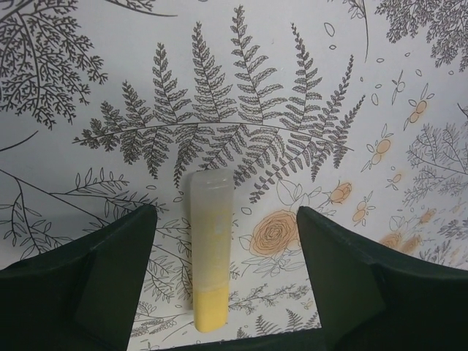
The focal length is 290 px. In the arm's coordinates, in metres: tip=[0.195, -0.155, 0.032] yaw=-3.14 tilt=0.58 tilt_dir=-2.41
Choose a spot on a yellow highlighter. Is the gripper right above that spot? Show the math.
Yellow highlighter: at (212, 186)
Where the gripper would land: (223, 210)
Gap right in the image ≈ -0.005 m
Gap up in the image ≈ 0.014 m
Image right, in the arm's axes = (cos(yaw), sin(yaw)) = (cos(-3.14), sin(-3.14)) = (-1.000, -0.002)
Image up, in the arm's axes = (-sin(yaw), cos(yaw)) = (0.002, -1.000)
Move = gap right × image right + gap up × image up = -0.005 × (-1.000, -0.002) + 0.014 × (0.002, -1.000) = (0.005, -0.014) m
Goal = tip + move = (0.195, -0.155) + (0.005, -0.014) = (0.200, -0.169) m
Length of the move = √(0.005² + (-0.014)²) = 0.015 m
Lined up (within 0.02 m)? 0.015 < 0.02, so yes
